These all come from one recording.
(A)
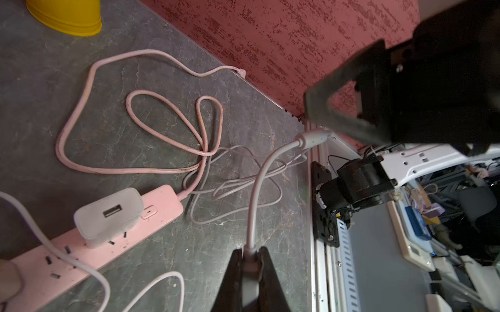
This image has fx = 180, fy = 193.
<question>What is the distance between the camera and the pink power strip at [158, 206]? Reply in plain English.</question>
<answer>Close to 9.0 in.</answer>
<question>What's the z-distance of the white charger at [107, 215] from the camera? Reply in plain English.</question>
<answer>About 6.0 in.</answer>
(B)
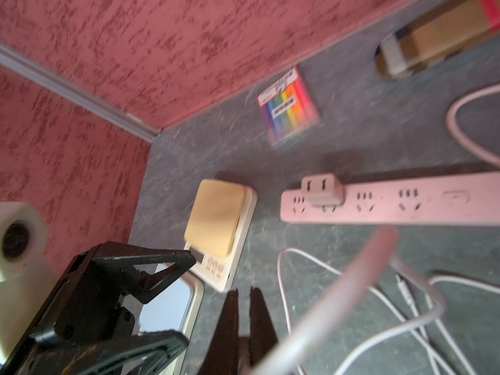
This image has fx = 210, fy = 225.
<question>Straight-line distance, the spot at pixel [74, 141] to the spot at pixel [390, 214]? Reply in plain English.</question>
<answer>It comes to 30.0 in.</answer>
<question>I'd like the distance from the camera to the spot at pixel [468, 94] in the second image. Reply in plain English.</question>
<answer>Maybe 9.9 in.</answer>
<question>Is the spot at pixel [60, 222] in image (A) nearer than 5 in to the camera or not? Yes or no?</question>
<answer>No.</answer>
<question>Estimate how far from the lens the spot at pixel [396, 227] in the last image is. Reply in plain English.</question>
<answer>It's about 10.4 in away.</answer>
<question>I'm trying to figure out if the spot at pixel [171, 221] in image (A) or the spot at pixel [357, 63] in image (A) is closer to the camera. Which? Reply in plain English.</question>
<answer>The spot at pixel [357, 63] in image (A) is closer to the camera.</answer>
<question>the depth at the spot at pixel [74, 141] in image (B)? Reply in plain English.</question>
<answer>That's 22.8 in.</answer>
